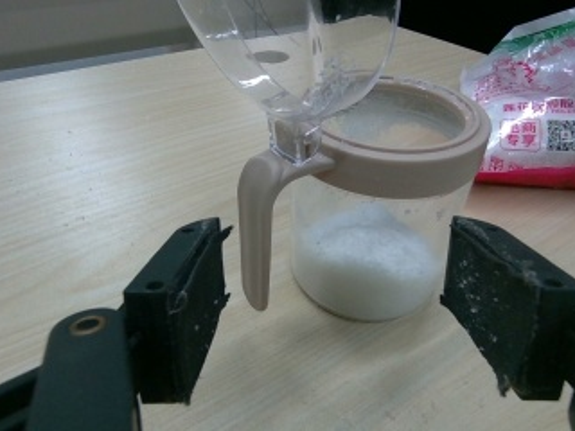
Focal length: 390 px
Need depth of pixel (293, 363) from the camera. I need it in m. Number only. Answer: 0.169
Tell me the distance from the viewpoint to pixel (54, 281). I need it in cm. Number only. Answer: 20.8
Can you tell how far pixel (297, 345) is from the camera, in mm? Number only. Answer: 176
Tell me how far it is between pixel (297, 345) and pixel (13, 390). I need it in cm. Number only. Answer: 12.7
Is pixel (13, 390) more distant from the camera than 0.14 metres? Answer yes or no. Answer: no
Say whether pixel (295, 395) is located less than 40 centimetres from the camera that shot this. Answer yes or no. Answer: yes
